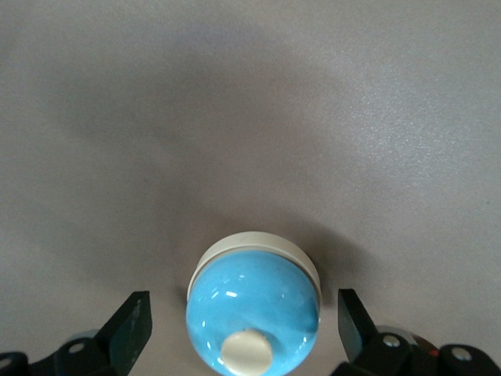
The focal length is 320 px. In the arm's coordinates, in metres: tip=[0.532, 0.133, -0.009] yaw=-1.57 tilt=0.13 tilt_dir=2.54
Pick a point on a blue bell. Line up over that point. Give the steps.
Blue bell: at (251, 310)
Where the gripper would land: (244, 295)
Error right in the picture ≈ 0.008 m
Error up in the picture ≈ 0.019 m (as if seen from straight overhead; perspective puts the point's pixel below the landing spot)
Picture right, in the arm's axes = (cos(yaw), sin(yaw)) = (cos(-1.57), sin(-1.57)) = (0.001, -1.000)
Picture up, in the arm's axes = (-sin(yaw), cos(yaw)) = (1.000, 0.001)
Move = error right × picture right + error up × picture up = 0.008 × (0.001, -1.000) + 0.019 × (1.000, 0.001) = (0.019, -0.008) m
Target = tip + move = (0.532, 0.133) + (0.019, -0.008) = (0.551, 0.125) m
Length of the move = √(0.019² + (-0.008)²) = 0.021 m
Lined up before moving (within 0.02 m)? 0.021 ≥ 0.02, so no
